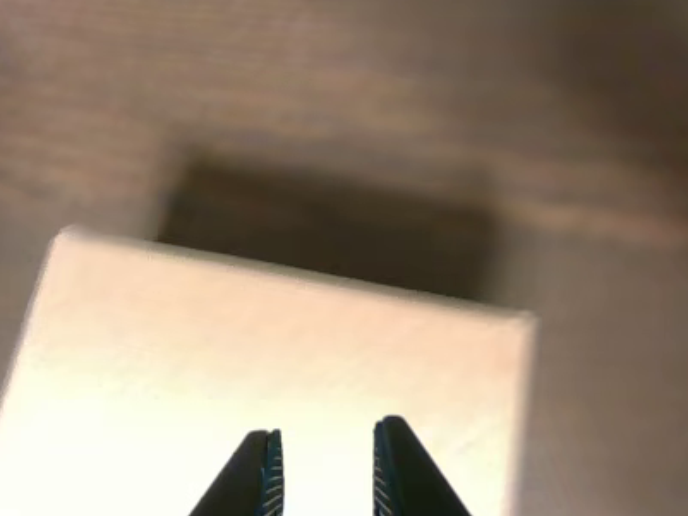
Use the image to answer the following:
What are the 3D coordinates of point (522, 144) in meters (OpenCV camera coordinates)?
(0.100, -0.064, 0.320)

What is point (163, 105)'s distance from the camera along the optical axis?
1.071ft

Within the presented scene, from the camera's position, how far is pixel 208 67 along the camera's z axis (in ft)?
1.070

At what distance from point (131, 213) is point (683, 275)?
1.037 feet

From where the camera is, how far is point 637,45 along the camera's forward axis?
0.321m

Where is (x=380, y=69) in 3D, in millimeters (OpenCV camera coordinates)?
(20, -109, 324)

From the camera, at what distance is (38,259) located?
12.80 inches

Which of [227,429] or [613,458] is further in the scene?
[613,458]

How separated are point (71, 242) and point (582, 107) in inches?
10.88

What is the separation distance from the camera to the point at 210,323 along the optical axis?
8.73 inches

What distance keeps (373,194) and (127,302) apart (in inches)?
6.07

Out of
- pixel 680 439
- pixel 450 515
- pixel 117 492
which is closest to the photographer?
pixel 450 515

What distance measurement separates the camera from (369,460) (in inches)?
8.55

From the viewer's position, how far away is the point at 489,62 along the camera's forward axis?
0.323 meters

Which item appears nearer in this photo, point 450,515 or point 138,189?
point 450,515

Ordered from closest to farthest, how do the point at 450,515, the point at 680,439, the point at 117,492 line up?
the point at 450,515 < the point at 117,492 < the point at 680,439

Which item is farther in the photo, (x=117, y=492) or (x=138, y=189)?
(x=138, y=189)

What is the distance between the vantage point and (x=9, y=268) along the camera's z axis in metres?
0.325

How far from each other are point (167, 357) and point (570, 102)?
25.7 centimetres

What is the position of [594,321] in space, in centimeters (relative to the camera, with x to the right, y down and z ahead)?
(13.9, 3.6, 31.6)

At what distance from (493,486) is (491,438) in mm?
18

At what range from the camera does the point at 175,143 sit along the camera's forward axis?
0.325 m

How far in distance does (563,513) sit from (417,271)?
157mm
